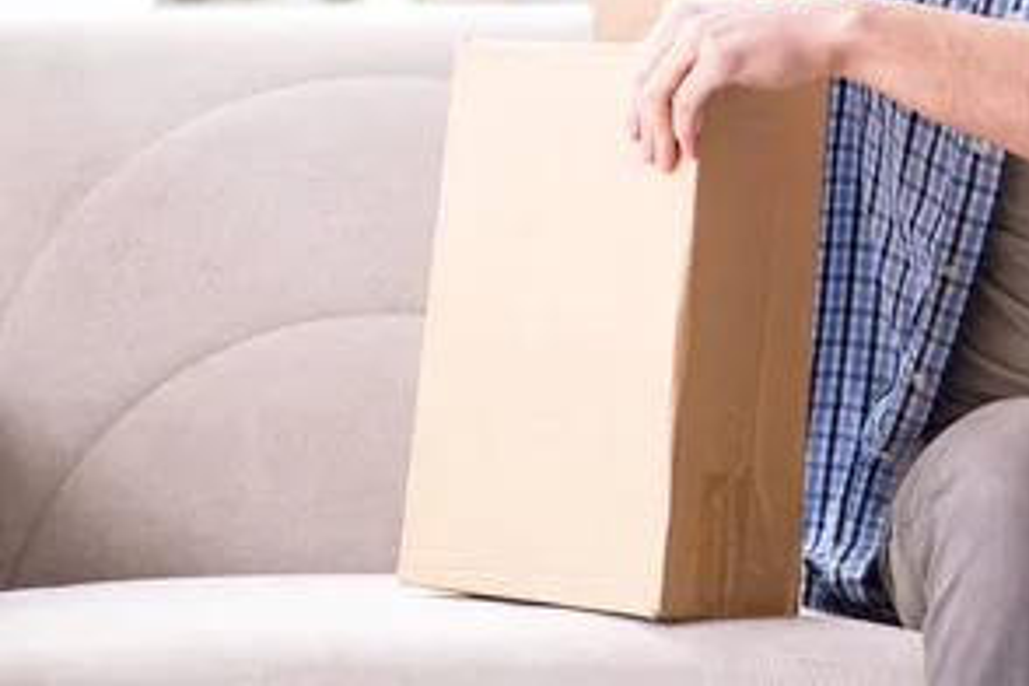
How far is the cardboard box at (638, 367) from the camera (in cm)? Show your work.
Opposite edges: (609, 44), (609, 615)
Physical span ≈ 30.0 cm
Apparent span = 615 - 44 = 571 px
Focal length ≈ 6280 px
Depth = focal length × physical span / apparent span = 6280 × 30.0 / 571 = 329.9 cm
